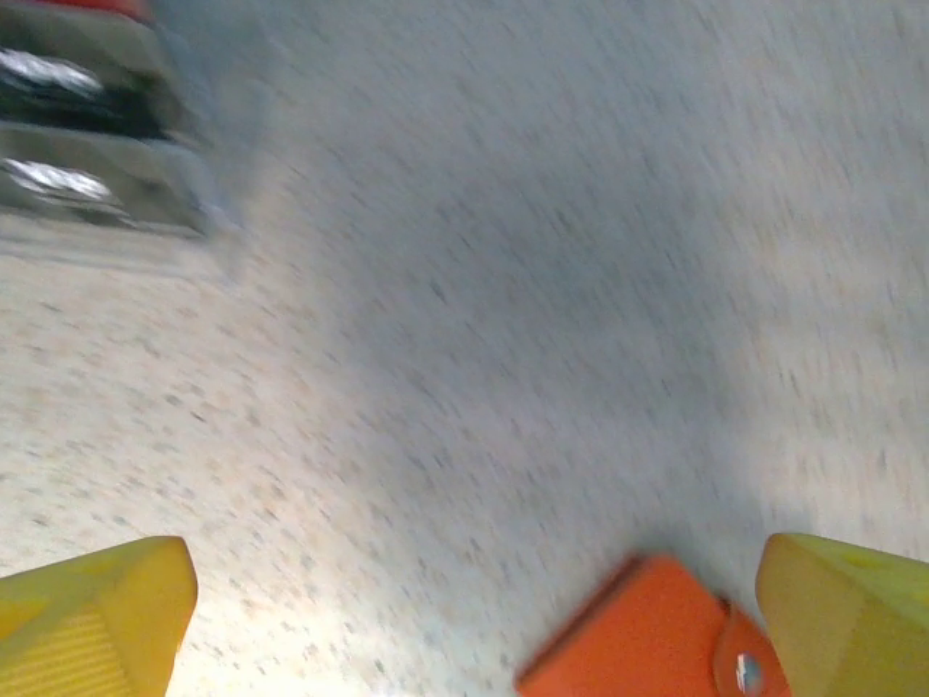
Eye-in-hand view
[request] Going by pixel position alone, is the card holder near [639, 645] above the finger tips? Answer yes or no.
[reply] no
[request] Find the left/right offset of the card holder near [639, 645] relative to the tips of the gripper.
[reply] right by 6.0 cm
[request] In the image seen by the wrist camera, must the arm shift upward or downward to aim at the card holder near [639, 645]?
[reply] down
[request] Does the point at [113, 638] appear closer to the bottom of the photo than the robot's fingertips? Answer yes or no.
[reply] yes
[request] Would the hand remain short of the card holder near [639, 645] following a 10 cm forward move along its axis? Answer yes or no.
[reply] no
